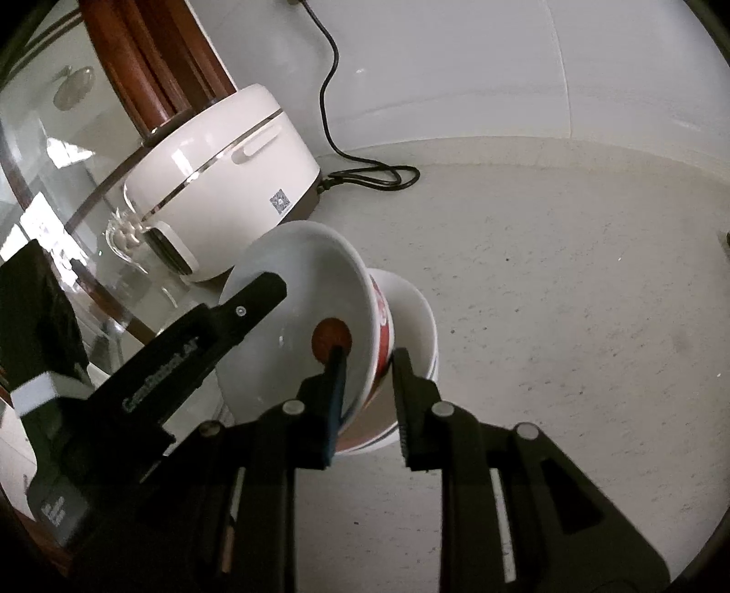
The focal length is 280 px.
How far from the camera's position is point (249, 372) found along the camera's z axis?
0.489ft

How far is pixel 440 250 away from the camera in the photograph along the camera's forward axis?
0.848 ft

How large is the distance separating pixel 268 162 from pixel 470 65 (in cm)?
27.3

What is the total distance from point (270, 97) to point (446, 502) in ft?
1.44

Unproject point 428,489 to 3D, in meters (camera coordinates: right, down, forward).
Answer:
(0.038, 0.122, 0.136)

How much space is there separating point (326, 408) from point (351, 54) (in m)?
0.41

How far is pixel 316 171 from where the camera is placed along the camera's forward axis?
1.279 feet

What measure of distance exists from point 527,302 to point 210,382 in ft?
1.05

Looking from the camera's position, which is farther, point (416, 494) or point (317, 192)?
point (317, 192)

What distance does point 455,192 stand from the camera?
308mm

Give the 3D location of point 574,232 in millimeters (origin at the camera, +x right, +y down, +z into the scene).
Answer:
(194, -53, 206)

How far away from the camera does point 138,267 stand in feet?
1.50

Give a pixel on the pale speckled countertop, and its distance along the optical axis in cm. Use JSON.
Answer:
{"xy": [570, 283], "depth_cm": 18.0}

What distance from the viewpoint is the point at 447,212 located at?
0.954ft

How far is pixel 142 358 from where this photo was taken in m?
0.07

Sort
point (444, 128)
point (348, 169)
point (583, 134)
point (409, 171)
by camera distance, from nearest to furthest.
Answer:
point (583, 134) → point (444, 128) → point (409, 171) → point (348, 169)

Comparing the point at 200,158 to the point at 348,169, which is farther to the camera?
the point at 348,169

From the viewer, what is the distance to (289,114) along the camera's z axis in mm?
423
